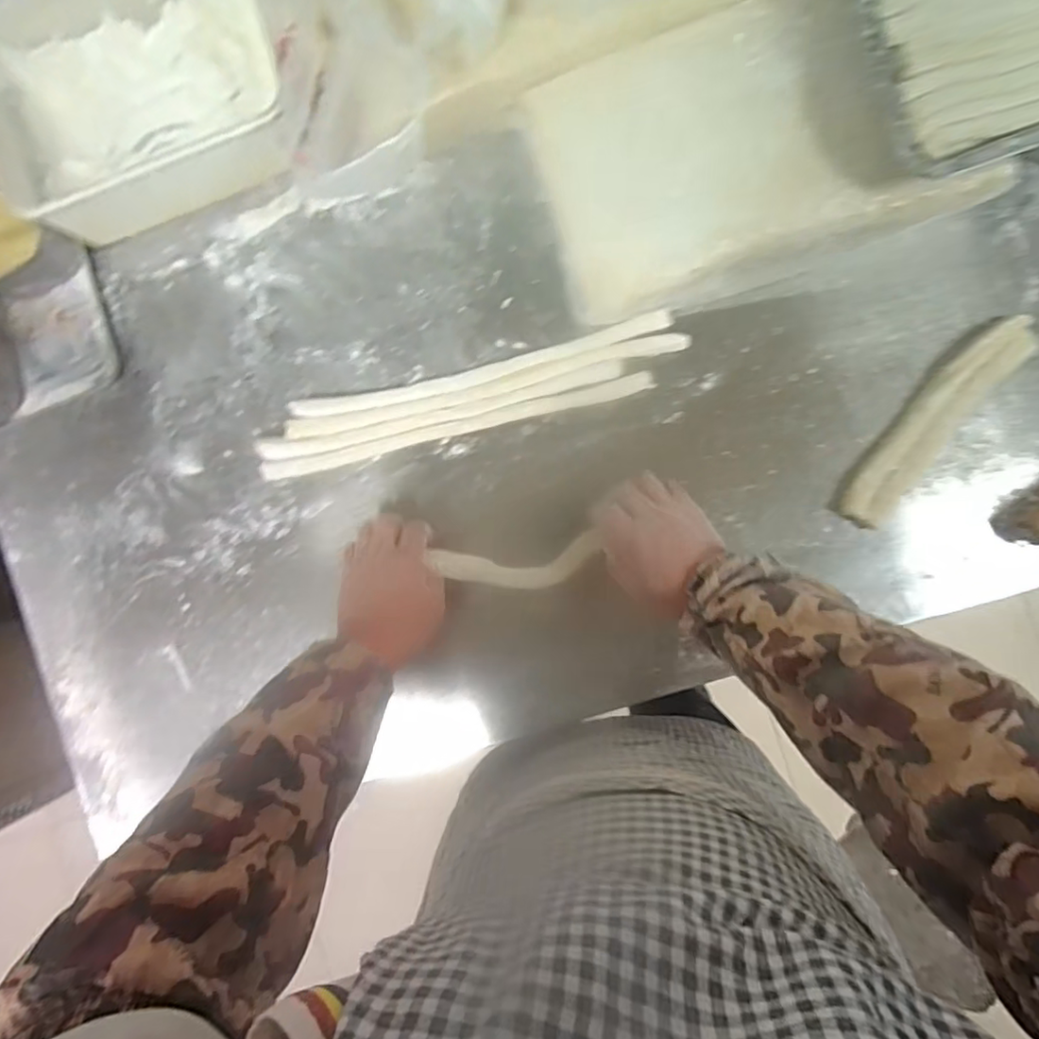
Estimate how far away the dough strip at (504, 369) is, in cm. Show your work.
Edges: (294, 417), (673, 321)
True size ≈ 37.0 cm
Size in the image = √((673 - 294)² + (417 - 321)²) = 391 px
Focal length ≈ 590 px
Depth = focal length · true size / size in the image = 590 · 37.0 / 391 = 55.8 cm
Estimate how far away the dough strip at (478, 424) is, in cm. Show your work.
Edges: (261, 469), (649, 376)
True size ≈ 38.1 cm
Size in the image = √((649 - 261)² + (469 - 376)²) = 399 px
Depth = focal length · true size / size in the image = 590 · 38.1 / 399 = 56.3 cm
